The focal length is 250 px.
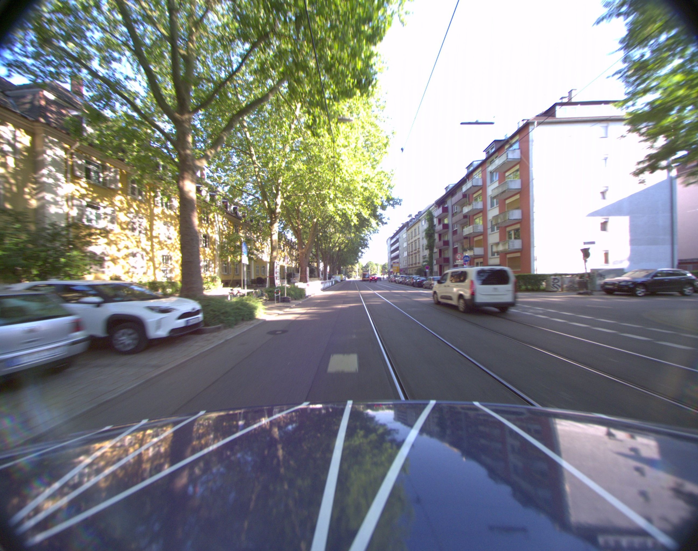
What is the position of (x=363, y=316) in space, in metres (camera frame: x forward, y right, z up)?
(10.10, 0.53, -1.56)

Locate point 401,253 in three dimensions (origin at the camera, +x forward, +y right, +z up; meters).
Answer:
(78.74, 16.52, 8.04)

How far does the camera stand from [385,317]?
9.65 m

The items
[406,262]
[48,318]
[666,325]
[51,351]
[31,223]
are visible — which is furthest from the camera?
[406,262]

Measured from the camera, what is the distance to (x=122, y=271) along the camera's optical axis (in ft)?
59.8

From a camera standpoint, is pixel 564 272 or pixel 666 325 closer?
pixel 666 325

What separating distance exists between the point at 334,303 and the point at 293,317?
4866mm

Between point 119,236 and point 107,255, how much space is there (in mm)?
1647

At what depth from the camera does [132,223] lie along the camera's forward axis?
19069 mm

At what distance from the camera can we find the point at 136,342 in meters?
4.96

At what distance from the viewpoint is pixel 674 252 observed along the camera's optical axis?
2120 cm

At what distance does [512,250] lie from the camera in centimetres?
2252

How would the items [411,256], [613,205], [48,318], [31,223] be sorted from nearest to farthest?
[48,318], [31,223], [613,205], [411,256]

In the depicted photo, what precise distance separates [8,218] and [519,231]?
35.7 meters

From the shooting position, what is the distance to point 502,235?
1003 inches

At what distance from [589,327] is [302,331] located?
8.71 m

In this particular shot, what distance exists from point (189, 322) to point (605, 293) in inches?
930

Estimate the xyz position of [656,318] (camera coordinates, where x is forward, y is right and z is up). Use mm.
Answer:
(8654, 10819, -1439)

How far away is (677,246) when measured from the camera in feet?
86.5

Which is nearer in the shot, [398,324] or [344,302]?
[398,324]

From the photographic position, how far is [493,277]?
816 cm

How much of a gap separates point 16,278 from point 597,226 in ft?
125

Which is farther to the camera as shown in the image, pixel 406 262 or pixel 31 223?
pixel 406 262
